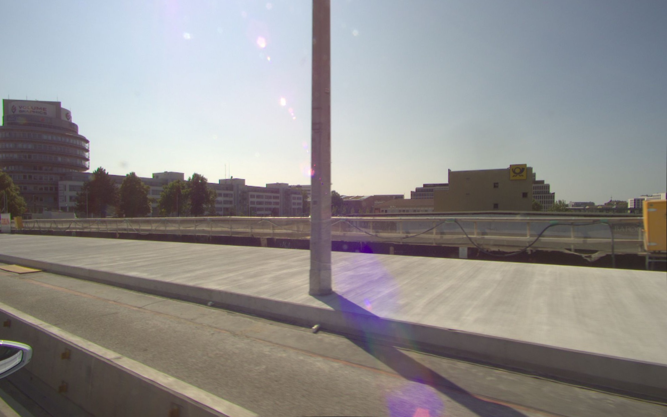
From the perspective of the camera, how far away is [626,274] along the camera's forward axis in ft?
22.1

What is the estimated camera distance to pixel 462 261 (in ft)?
28.6

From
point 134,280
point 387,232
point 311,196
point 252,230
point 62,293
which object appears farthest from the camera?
point 252,230

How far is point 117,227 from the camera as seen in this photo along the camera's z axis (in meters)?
20.3

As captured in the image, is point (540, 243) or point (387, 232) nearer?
point (540, 243)

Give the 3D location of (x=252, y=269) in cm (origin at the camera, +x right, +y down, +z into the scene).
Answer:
(-194, 127, 817)

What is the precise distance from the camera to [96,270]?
28.6 feet

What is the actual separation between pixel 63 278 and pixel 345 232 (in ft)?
26.4

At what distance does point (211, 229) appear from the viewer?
15.6 metres

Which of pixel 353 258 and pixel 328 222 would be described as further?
pixel 353 258

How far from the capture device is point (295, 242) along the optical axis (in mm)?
12938

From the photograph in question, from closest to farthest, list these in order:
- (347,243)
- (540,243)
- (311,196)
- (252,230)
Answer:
(311,196) → (540,243) → (347,243) → (252,230)

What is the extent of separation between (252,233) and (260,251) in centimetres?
271

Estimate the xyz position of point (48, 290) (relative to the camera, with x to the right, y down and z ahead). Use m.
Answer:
(-5.94, 1.51, 7.09)

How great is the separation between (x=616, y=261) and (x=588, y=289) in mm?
3019

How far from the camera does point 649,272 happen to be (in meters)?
6.89

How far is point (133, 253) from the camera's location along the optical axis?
1185cm

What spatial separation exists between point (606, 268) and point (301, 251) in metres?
8.19

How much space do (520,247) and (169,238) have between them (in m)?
15.8

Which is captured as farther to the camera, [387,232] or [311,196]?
[387,232]

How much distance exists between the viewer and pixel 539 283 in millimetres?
6162

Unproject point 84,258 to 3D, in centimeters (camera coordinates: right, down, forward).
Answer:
(-789, 132, 1079)

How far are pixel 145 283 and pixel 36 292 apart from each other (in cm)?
193
